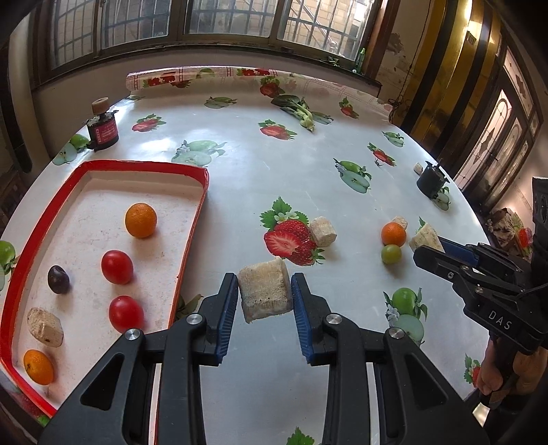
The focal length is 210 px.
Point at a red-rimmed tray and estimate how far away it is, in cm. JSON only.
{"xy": [107, 192], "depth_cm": 22.3}
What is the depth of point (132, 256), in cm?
17.9
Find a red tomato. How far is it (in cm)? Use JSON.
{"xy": [116, 266], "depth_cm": 14.3}
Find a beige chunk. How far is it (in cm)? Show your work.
Location: (263, 283)
Endpoints: (257, 263), (271, 315)
Span in pixels = √((271 − 257)² + (315 − 263)²) = 54 px
Actual span ≈ 2.8 cm
Distance from the camera = focal length × actual span ÷ span in pixels = 210 × 2.8 ÷ 54 = 10.9 cm
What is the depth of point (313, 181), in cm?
30.4
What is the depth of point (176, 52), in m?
0.881
